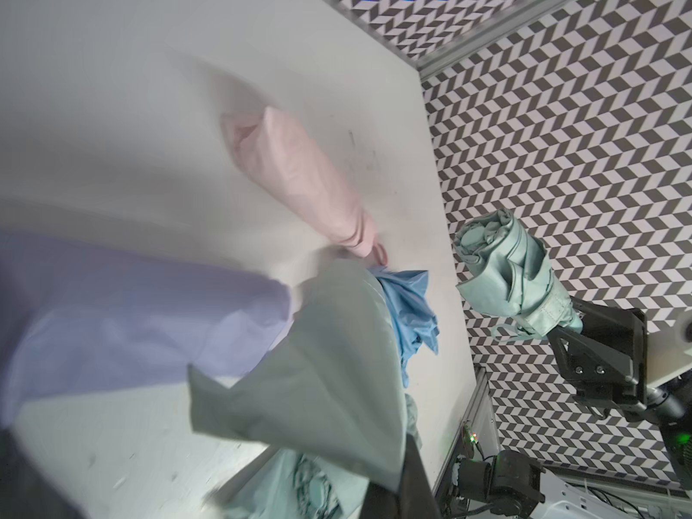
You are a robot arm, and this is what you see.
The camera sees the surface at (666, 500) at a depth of 521 mm.
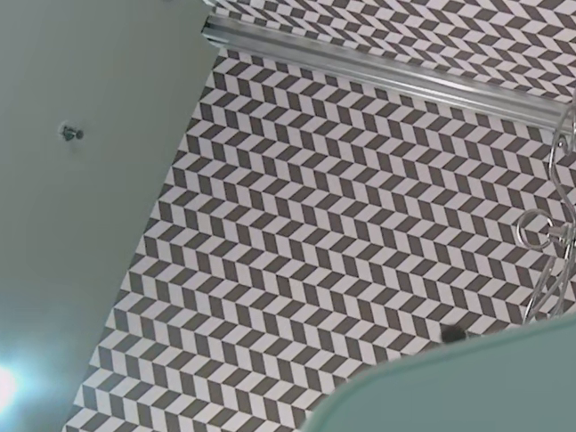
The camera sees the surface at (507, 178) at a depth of 764 mm.
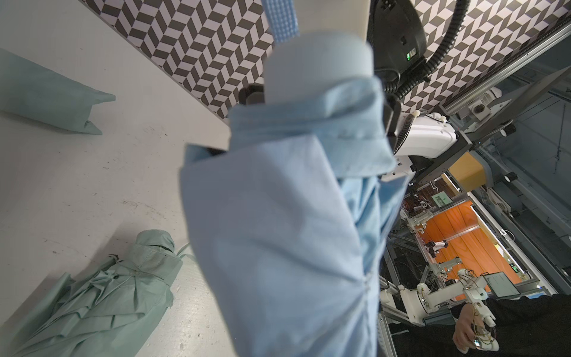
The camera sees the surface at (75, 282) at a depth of 208 mm.
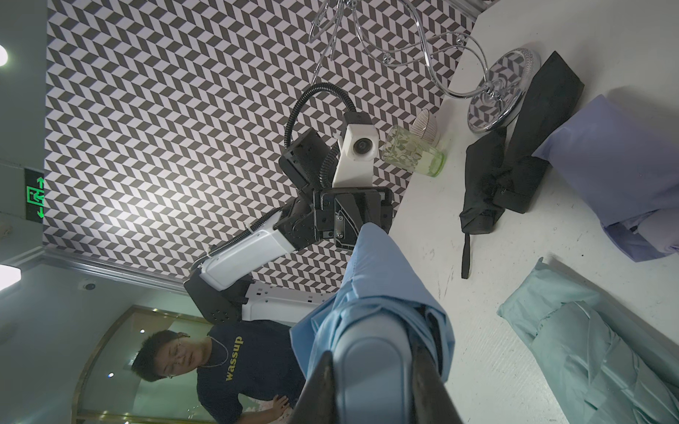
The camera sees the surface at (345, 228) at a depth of 285 mm.
